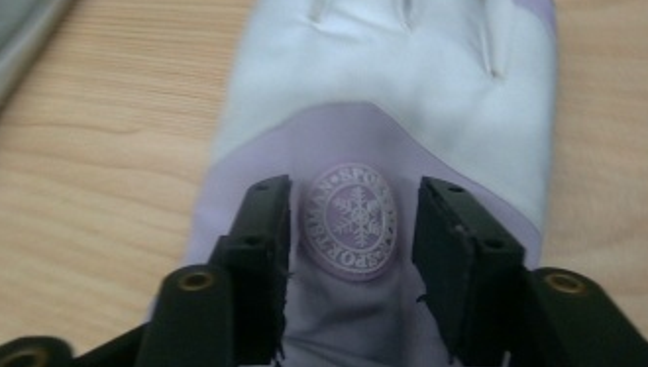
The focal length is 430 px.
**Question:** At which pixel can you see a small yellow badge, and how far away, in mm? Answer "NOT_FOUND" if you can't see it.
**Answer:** NOT_FOUND

**Question:** what depth is the spot at pixel column 220, row 40 at
**Answer:** 188 mm

**Question:** is there a round snowflake badge here
**Answer:** yes

